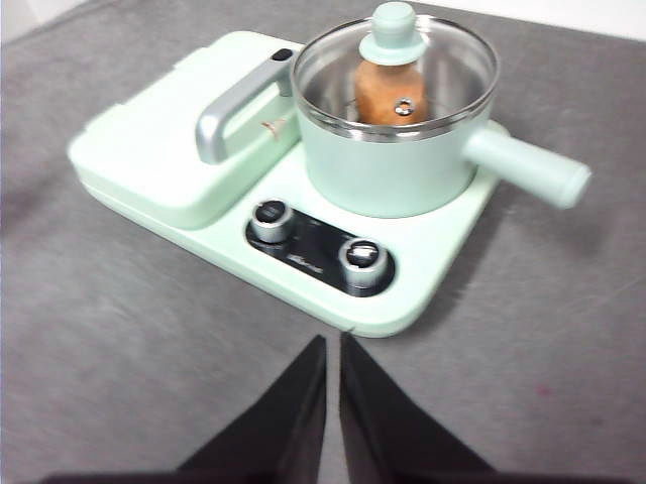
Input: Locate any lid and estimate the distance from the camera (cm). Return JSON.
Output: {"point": [394, 45], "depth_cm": 33.4}
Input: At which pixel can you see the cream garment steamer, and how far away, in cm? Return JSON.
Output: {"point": null, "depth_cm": null}
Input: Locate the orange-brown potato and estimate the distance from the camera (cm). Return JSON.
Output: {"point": [383, 96], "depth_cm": 35.1}
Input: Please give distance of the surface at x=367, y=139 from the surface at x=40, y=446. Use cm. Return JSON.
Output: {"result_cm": 32.7}
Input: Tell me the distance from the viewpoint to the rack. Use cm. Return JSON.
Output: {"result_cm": null}
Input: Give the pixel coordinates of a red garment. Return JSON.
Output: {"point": null}
